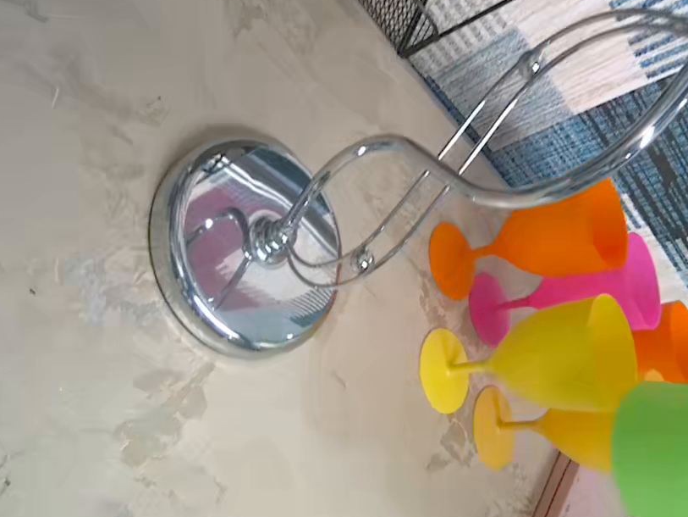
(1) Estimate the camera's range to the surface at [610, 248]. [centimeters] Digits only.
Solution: 48.4
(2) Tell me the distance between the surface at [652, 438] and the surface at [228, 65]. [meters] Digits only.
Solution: 0.371
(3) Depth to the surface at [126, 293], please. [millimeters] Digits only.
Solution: 351
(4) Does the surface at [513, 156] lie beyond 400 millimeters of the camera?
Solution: yes
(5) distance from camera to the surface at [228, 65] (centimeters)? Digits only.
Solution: 43.3
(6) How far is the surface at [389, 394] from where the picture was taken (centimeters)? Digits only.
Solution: 47.9
